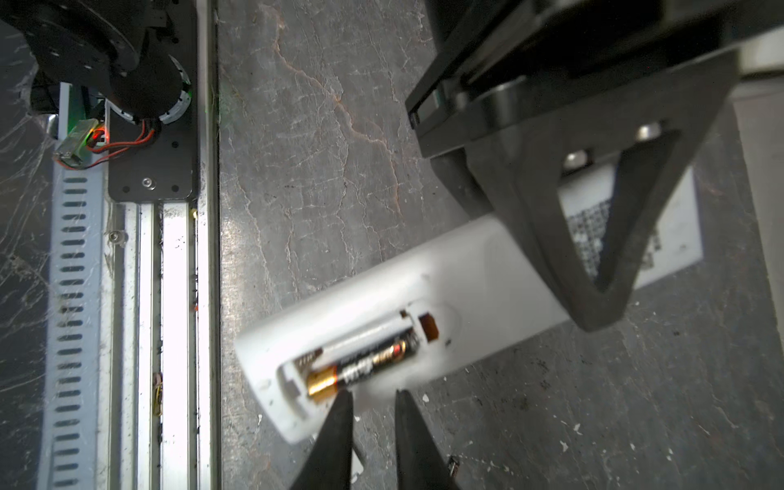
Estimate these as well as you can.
With x set to the metal rail seen at x=178, y=297's center column, would img[:, x:] contain the remote control seen at x=441, y=279's center?
yes
Which side edge, left or right, could the metal rail seen at x=178, y=297 reach only after the longer sideways trip?
right
If this photo were converted to a disparity image with closer points shown lighter, which would be lighter, the metal rail seen at x=178, y=297 or the remote control seen at x=441, y=279?
the remote control
